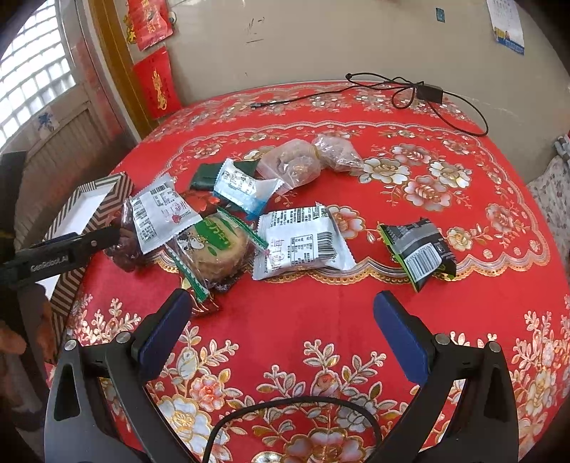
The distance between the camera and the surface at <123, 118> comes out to 0.57 m.
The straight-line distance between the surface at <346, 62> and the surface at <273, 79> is 0.22 m.
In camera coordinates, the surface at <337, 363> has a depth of 0.12 m.
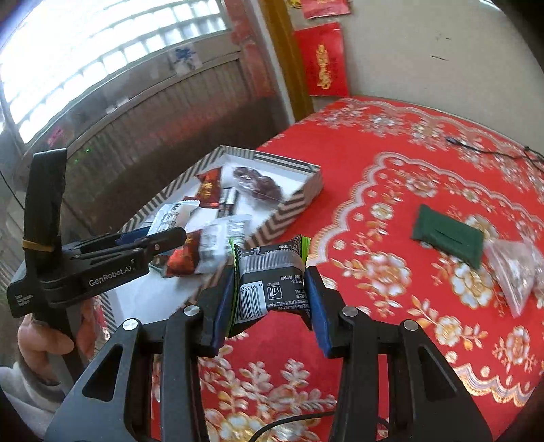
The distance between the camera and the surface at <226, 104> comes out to 0.53 m.
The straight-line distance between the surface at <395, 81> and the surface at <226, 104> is 0.50 m.
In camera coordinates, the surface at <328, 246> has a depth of 0.22 m.
